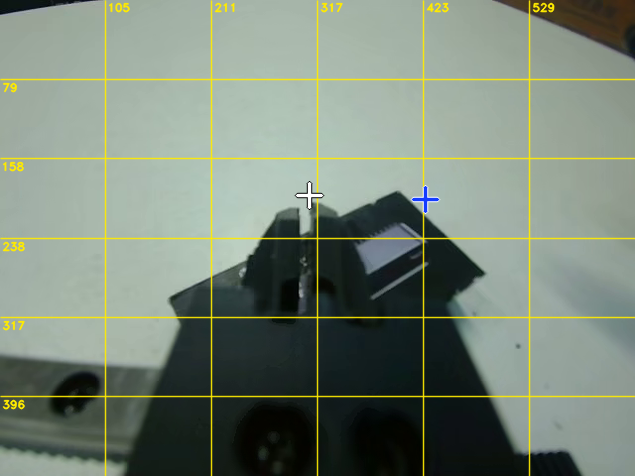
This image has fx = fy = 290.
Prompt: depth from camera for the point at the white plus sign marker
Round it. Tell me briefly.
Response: The camera is 17 cm from the point at the white plus sign marker.

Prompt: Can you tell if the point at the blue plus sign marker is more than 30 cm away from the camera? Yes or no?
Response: no

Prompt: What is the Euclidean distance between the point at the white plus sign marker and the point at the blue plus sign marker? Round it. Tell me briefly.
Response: Around 7 cm.

